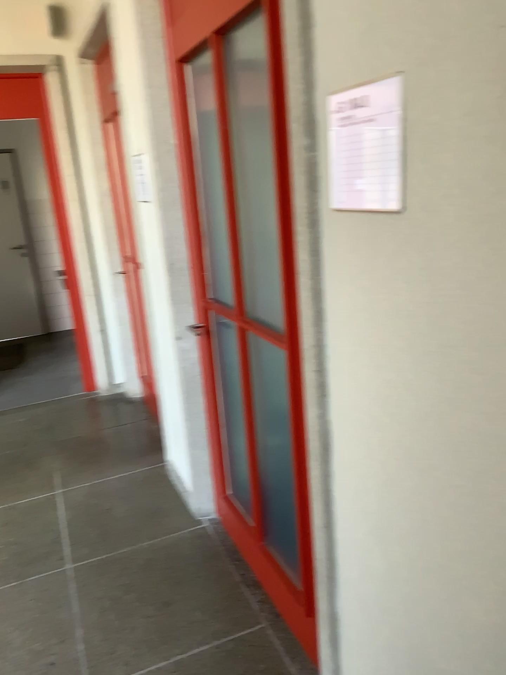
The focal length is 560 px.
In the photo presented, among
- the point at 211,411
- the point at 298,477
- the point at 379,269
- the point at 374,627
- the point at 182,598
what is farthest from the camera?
the point at 211,411

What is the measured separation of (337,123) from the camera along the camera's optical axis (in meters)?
1.06

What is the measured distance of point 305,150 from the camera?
1139 millimetres

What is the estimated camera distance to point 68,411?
4117 millimetres

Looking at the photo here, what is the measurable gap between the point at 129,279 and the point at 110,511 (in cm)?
186

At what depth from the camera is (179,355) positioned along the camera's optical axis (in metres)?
2.58

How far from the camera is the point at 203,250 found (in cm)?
234

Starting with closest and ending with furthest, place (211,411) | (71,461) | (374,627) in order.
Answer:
(374,627) → (211,411) → (71,461)

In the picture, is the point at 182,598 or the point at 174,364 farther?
the point at 174,364

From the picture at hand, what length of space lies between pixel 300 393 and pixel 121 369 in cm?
313

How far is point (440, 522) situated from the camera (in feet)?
3.22

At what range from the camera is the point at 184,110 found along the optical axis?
83.0 inches

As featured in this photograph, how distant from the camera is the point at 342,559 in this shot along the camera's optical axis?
54.9 inches

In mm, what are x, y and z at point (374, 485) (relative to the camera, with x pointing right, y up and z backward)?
(259, -328, -1181)

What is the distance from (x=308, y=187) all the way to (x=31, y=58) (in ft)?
11.2

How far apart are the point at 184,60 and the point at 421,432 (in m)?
1.67

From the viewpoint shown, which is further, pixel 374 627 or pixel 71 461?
pixel 71 461

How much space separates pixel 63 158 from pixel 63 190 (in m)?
0.23

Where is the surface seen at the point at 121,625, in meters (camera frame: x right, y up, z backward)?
(-0.48, -1.09, -2.07)

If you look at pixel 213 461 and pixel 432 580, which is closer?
pixel 432 580

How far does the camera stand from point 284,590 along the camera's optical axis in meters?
2.03

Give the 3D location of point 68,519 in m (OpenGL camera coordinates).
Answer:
(-0.91, -0.94, -2.76)

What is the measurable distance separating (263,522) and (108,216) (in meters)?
2.70
